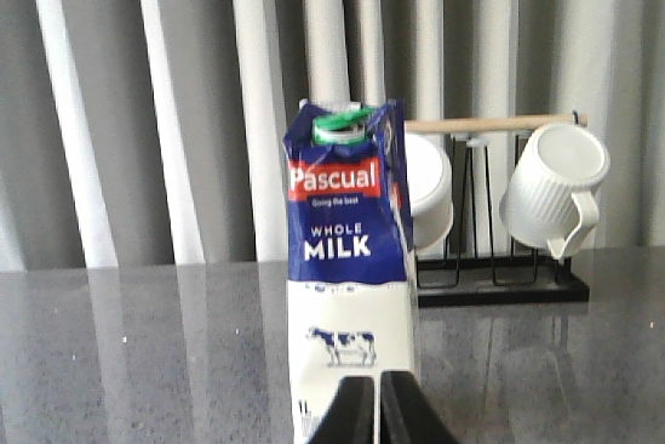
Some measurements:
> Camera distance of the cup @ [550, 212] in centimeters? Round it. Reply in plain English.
The cup @ [550, 212] sits about 55 cm away.
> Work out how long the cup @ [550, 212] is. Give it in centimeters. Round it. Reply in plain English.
Estimated 12 cm.
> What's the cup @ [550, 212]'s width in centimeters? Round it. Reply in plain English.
I'd estimate 8 cm.
